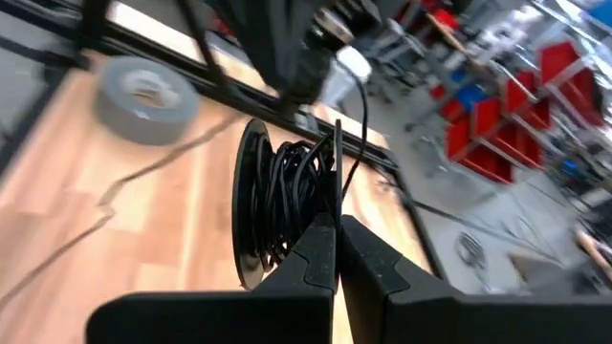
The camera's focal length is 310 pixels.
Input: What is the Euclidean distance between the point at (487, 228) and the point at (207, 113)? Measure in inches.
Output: Best guess: 137.5 inches.
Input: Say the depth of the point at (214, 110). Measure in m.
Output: Approximately 0.579 meters.
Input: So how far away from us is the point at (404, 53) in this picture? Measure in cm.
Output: It's 359.8 centimeters away.
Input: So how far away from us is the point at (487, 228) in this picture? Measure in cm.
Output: I'd estimate 327.0 centimeters.
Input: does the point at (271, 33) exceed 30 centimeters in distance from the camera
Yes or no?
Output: no
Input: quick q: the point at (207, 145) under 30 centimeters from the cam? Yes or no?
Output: no
